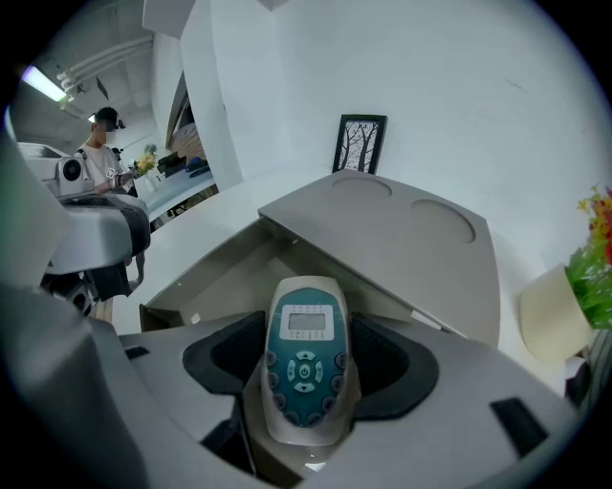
The direct distance between the remote control @ (304, 372) and the open container @ (225, 278) works out to 14 centimeters.
From the lens, the spot at (299, 360) is about 7 centimeters away.
Of the open container @ (225, 278) and the remote control @ (304, 372), the camera is farther from the open container.
Measured from the camera, the spot at (292, 170) is 42 centimeters away.
Along the camera's viewing axis, the spot at (216, 207) is 30 centimeters out.
The spot at (216, 259) lies at roughly 14 centimeters from the camera.
From the lens, the spot at (303, 340) is about 8 centimeters away.
